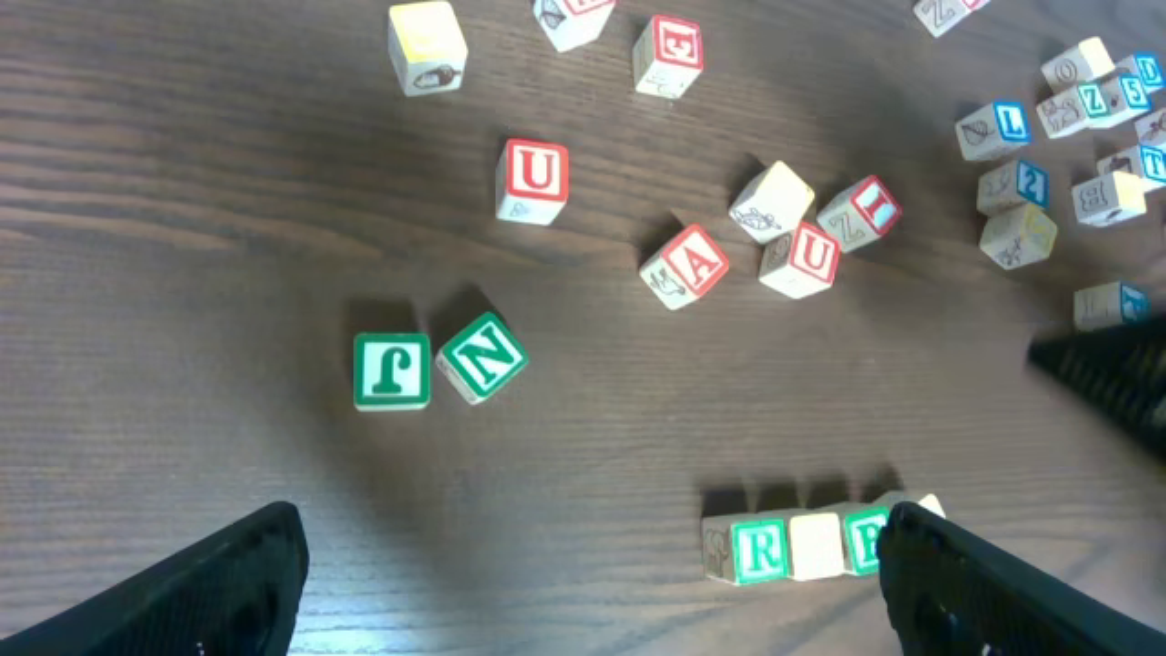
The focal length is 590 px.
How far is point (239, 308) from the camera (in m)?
0.259
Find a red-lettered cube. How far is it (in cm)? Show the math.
Pixel: (532, 181)
Opposite edges: (527, 223), (537, 142)
Size in the image = sqrt((537 - 527)^2 + (223 - 142)^2) = 82 px
True size ≈ 4.0 cm
Distance from the camera = focal length * true size / size in the image = 590 * 4.0 / 82 = 28.8 cm
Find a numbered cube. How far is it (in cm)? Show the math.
Pixel: (669, 46)
Opposite edges: (635, 50), (701, 64)
Size in the image = sqrt((701 - 635)^2 + (64 - 50)^2) = 67 px
True size ≈ 3.9 cm
Distance from the camera = focal length * true size / size in the image = 590 * 3.9 / 67 = 34.3 cm
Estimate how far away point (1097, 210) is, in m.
0.450
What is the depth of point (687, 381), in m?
0.323
